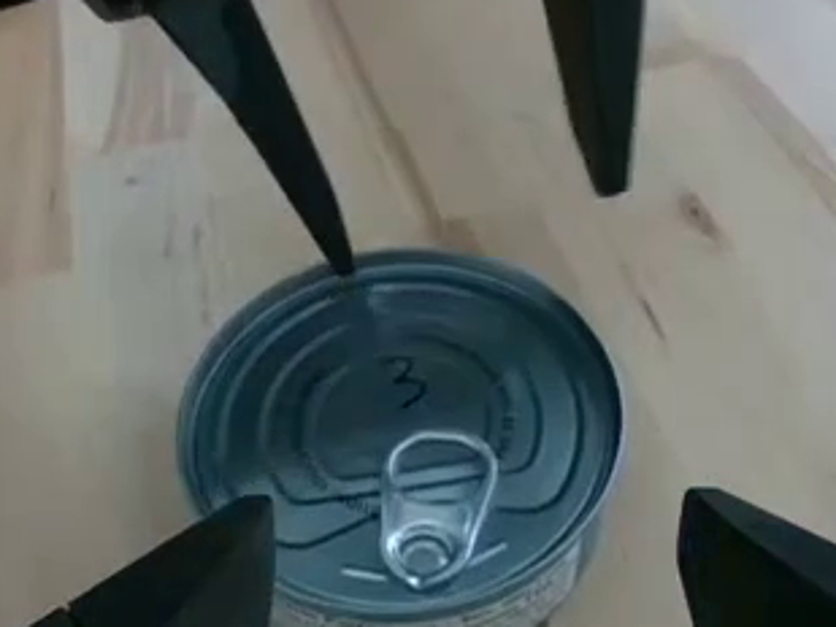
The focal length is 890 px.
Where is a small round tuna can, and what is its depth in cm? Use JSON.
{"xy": [401, 401], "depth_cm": 17.8}
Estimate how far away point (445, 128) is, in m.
0.28
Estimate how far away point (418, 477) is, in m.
0.17
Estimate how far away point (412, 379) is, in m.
0.18
